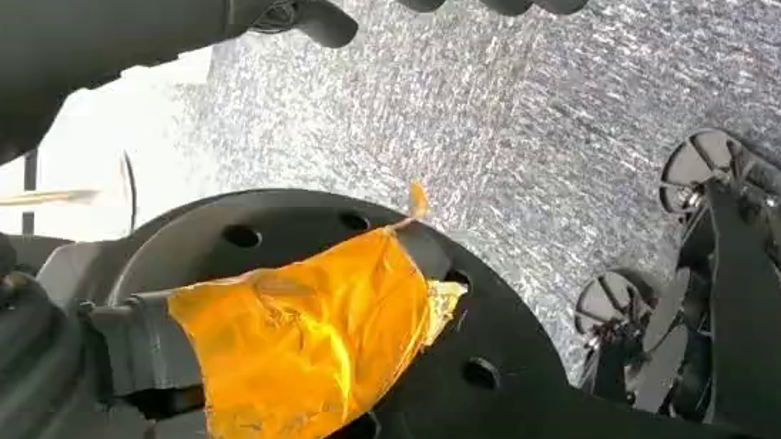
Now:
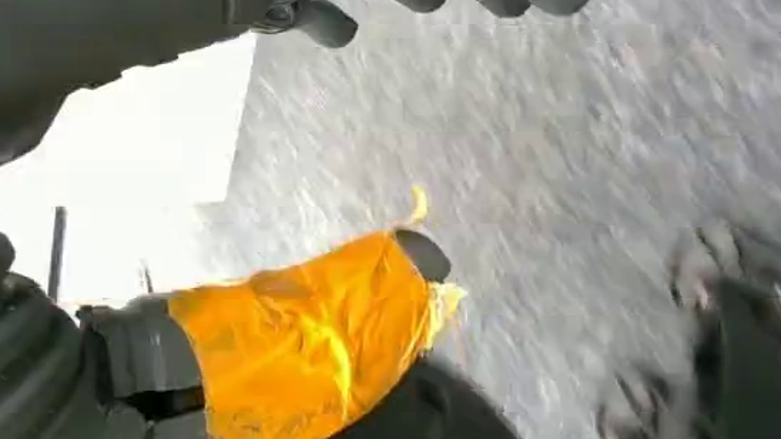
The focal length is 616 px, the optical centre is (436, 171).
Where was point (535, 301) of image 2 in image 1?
[521, 200]
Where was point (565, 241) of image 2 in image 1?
[556, 144]
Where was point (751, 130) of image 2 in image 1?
[759, 37]
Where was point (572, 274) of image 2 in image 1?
[561, 175]
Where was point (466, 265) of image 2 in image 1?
[454, 163]
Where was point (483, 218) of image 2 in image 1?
[475, 116]
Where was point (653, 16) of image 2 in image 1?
out of view
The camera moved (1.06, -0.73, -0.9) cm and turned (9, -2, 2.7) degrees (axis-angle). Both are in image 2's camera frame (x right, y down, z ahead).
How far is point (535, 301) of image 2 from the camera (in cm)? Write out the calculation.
In image 1: (521, 200)
Lens distortion: small
Corrected for the turn = (521, 200) rotated by (-9, 2, -2.7) degrees = (549, 294)
Disparity in x = 549 - 535 = 14 px
Pixels from centre = 549 - 436 = 113 px
Depth = (focal length * move right - pixels from centre * move ahead) / disparity = (616 * 1.06 - 113 * (-0.9)) / 14 = (652.96 - (-101.7)) / 14 = 754.66 / 14 = 53.9 cm
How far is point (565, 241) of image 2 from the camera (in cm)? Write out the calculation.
In image 1: (556, 144)
Lens distortion: small
Corrected for the turn = (556, 144) rotated by (-9, 2, -2.7) degrees = (580, 235)
Disparity in x = 580 - 565 = 15 px
Pixels from centre = 580 - 436 = 144 px
Depth = (focal length * move right - pixels from centre * move ahead) / disparity = (616 * 1.06 - 144 * (-0.9)) / 15 = (652.96 - (-129.6)) / 15 = 782.56 / 15 = 52.2 cm
